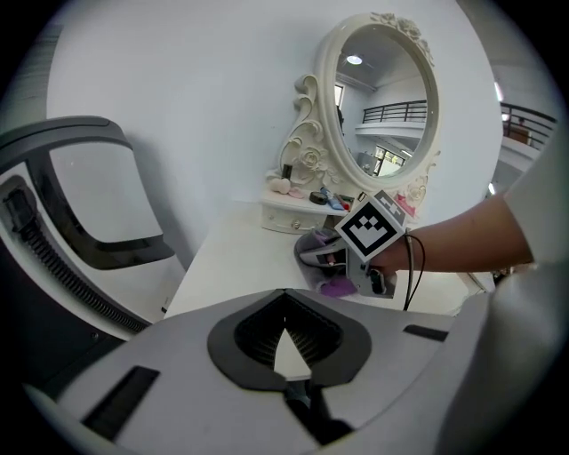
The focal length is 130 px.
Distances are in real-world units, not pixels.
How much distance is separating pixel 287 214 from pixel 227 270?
186 mm

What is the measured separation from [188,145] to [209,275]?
405 mm

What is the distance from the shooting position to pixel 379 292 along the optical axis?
18.2cm

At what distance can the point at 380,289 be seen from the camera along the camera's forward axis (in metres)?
0.182

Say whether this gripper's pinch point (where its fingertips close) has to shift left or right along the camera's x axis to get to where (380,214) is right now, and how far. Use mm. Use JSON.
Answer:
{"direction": "right", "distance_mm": 109}

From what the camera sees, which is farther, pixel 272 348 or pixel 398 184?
pixel 398 184

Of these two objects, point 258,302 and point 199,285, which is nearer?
point 258,302

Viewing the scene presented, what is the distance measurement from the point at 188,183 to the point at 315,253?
1.563 feet

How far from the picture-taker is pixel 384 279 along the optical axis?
188mm

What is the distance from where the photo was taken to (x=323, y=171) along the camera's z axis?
1.278 ft

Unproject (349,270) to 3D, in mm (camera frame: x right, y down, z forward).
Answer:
(98, 67, 182)

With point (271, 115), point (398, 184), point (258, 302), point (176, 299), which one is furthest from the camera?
point (398, 184)

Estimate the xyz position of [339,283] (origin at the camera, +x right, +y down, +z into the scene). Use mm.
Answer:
(107, 112, 238)

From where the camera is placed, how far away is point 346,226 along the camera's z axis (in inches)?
6.76

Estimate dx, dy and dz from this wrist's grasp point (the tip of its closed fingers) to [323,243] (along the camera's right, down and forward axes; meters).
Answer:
(0.068, -0.020, 0.142)

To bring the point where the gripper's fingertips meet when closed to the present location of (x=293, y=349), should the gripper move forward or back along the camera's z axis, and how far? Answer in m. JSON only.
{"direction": "forward", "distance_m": 0.039}

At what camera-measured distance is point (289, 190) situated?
0.362 meters

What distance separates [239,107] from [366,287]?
52.1 centimetres

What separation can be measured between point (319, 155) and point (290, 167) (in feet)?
0.320

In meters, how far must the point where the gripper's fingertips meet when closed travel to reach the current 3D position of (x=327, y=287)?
0.158

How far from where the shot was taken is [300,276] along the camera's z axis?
0.845 feet

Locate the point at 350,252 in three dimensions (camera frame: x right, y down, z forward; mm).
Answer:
(95, 39, 177)

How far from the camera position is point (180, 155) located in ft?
1.155

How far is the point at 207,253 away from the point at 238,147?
316 millimetres

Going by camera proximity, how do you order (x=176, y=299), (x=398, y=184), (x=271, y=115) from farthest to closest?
(x=398, y=184) → (x=271, y=115) → (x=176, y=299)

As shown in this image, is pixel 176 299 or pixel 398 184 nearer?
pixel 176 299

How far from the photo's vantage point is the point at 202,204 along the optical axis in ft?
1.502
